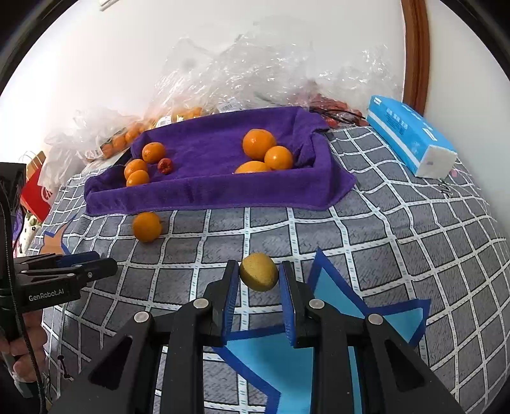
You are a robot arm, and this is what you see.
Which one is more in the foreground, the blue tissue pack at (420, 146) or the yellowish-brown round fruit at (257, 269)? yellowish-brown round fruit
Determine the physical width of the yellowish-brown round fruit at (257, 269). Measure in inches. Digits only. 0.8
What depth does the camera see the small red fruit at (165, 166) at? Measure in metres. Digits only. 0.256
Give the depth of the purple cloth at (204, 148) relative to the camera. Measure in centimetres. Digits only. 29.9
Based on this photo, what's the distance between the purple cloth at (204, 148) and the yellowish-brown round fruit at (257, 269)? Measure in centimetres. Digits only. 25.2
